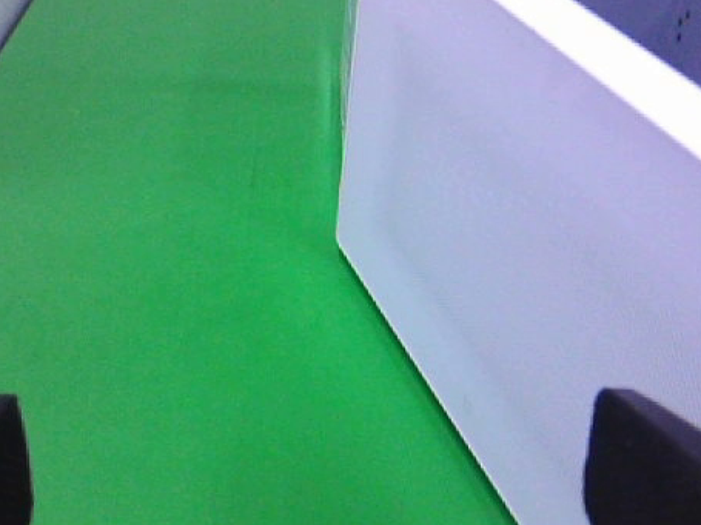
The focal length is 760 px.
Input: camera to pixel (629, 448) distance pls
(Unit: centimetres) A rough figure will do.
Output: 11
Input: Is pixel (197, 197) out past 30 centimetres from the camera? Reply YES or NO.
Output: YES
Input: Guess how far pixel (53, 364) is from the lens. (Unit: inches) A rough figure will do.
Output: 19
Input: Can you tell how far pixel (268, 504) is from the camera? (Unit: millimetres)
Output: 414
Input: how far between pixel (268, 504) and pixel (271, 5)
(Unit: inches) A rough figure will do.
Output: 23
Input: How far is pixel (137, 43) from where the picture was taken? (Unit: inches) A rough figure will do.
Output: 30
